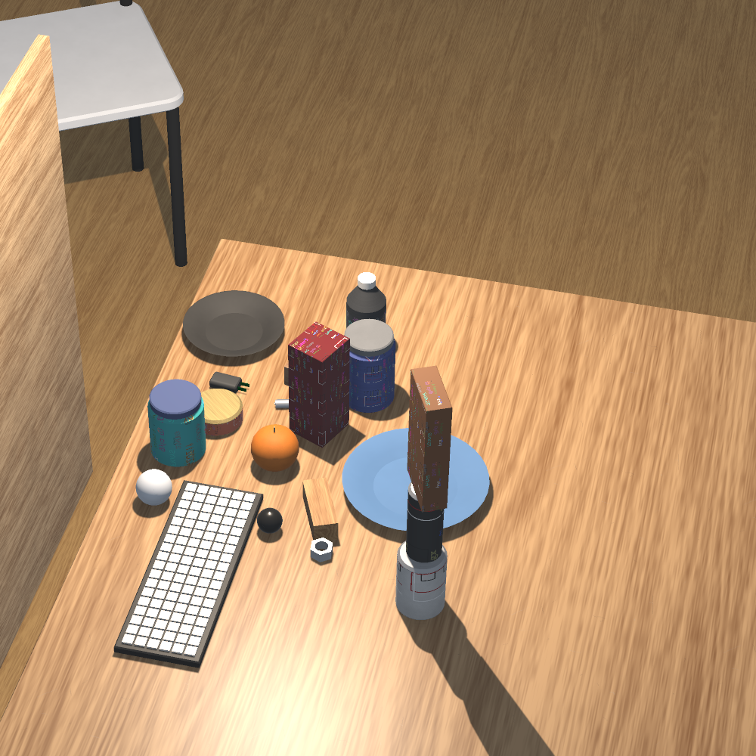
Tell me by how much pixel 704,140 is farther from the camera than the ball at pixel 153,487. (Unit: meters) Number only.
1.94
What distance is there between pixel 704,140 and the jar at pixel 371,365? (Unit: meters) Number only.
2.06
Pixel 316,378 from pixel 565,477, distance? (Unit: meters) Number only.
0.43
Of the jar at pixel 371,365 and the box at pixel 429,438, which lies nearer to the camera?
box
